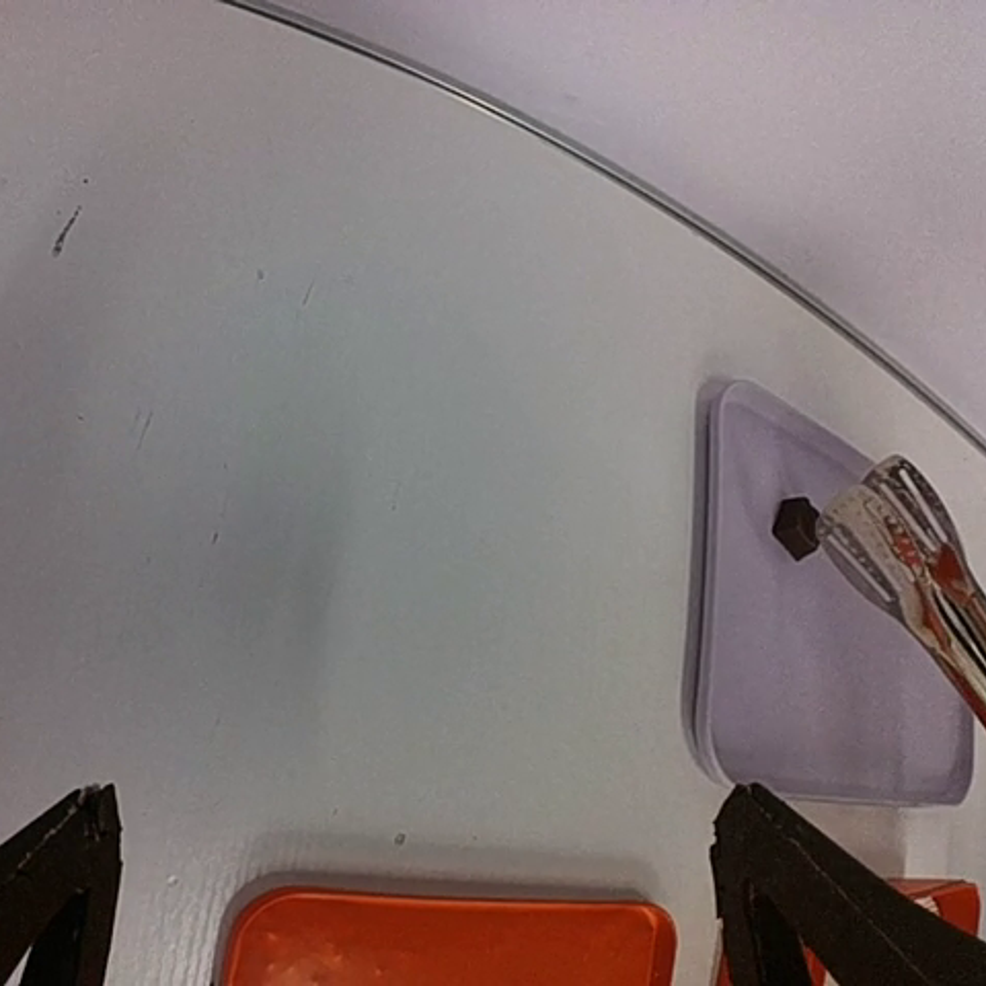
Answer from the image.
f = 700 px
Would a person facing the camera need to reach to their left to get the orange lid at 298,935?
No
For someone looking through this camera's viewfinder, is the lilac tray at 822,703 on their left or right?
Right
